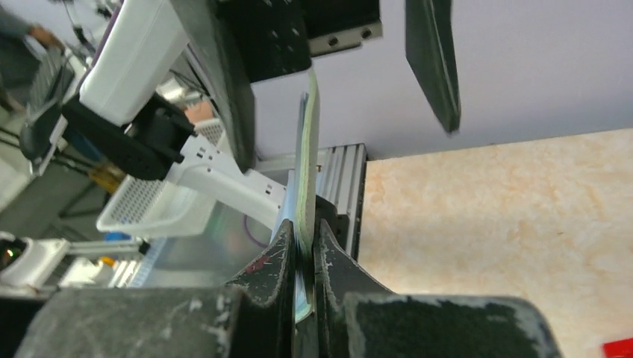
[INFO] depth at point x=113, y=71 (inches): 12.5
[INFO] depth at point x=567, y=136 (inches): 23.5
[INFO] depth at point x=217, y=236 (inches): 28.9
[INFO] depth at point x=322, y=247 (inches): 4.2
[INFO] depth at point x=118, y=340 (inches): 1.2
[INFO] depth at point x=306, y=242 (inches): 4.6
